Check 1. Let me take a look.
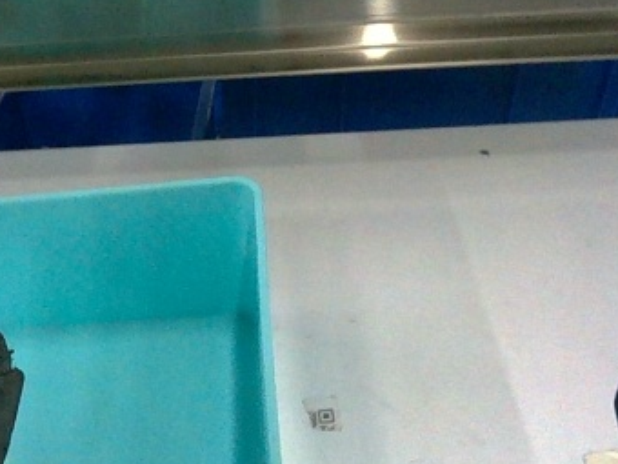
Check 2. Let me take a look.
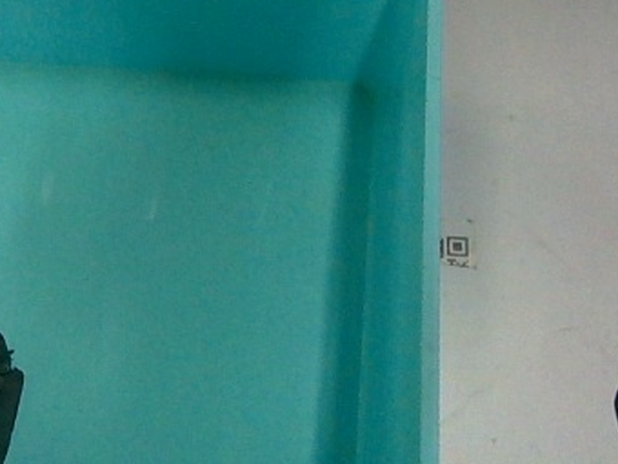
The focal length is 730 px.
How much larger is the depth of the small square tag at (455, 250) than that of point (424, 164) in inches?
3.8 in

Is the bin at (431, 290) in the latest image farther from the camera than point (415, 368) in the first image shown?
no

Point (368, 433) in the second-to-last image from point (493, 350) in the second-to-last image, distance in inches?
3.4 in

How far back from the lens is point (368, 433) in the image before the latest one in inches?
14.6 in

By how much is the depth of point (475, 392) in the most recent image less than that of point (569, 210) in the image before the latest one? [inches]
9.0 in

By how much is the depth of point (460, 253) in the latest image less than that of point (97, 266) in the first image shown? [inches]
4.1 in

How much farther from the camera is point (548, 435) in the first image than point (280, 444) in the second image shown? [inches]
4.9 in

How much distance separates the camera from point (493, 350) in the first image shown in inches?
16.0 in

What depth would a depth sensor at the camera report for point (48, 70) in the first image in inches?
18.0 in

